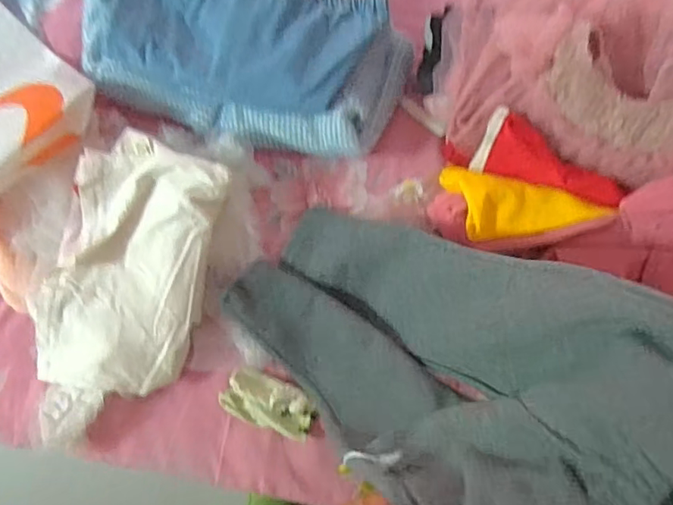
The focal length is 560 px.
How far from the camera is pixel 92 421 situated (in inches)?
25.32

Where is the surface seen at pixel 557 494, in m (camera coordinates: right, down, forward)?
(0.138, 0.152, 0.356)

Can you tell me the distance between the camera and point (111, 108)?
719 millimetres

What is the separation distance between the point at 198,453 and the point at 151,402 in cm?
8.7

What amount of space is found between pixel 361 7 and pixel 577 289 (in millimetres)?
444

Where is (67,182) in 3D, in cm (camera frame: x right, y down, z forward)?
(-32.2, -8.4, 65.2)

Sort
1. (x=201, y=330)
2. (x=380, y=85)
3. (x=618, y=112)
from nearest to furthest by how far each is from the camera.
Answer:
(x=618, y=112), (x=201, y=330), (x=380, y=85)

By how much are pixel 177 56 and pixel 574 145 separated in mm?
486

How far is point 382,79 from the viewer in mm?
727

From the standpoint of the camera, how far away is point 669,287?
2.134ft

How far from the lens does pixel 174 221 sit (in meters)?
0.643

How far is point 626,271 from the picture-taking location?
2.166 feet

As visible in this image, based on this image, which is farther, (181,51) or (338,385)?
(181,51)

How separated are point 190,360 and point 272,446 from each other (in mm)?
141

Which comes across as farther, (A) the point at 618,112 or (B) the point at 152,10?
(B) the point at 152,10

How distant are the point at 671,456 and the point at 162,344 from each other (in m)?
0.507

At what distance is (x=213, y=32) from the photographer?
681mm

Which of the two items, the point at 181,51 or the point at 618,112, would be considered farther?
the point at 181,51

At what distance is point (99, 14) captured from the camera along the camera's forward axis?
71.8 centimetres

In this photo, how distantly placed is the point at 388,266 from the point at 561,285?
22.9 cm

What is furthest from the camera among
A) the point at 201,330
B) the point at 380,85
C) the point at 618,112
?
the point at 380,85

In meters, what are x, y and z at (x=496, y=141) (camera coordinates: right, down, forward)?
(0.181, -0.127, 0.641)

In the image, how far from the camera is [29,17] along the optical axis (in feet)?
2.533
